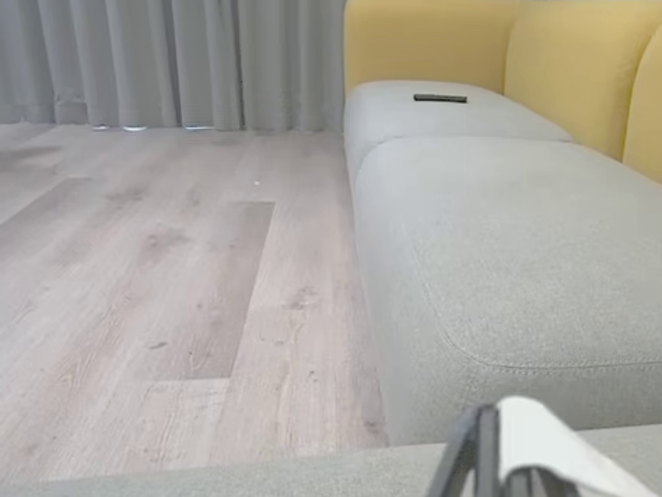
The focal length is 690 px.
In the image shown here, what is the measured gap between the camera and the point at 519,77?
8.354 ft

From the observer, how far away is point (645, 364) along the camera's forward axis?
1.916 feet

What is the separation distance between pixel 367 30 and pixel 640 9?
1.35 m

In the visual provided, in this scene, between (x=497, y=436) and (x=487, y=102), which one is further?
(x=487, y=102)

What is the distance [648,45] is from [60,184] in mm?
1985

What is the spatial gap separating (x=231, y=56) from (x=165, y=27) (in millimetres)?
312

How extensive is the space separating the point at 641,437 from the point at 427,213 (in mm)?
601

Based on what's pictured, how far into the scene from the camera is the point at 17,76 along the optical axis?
12.384 ft

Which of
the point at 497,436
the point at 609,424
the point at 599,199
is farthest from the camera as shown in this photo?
the point at 599,199

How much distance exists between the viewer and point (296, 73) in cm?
375.4

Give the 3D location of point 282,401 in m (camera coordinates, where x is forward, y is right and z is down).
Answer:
(1.197, -0.084, 0.261)

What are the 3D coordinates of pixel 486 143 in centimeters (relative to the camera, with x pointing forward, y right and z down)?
(142.4, 31.7, -21.7)

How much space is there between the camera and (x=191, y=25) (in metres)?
3.68

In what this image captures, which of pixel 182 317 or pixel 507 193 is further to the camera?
pixel 182 317

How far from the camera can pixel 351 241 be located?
2.05m

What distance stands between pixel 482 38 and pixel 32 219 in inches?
66.34

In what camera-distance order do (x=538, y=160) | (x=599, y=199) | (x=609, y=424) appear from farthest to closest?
(x=538, y=160), (x=599, y=199), (x=609, y=424)

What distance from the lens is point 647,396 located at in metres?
0.57

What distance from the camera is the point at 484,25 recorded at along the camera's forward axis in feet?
8.98

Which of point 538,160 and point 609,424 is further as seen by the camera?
point 538,160

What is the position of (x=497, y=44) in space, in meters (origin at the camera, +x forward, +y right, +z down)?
(2.740, 0.648, -0.795)

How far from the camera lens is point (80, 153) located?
3174mm

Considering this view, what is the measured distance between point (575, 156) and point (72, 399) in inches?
40.16
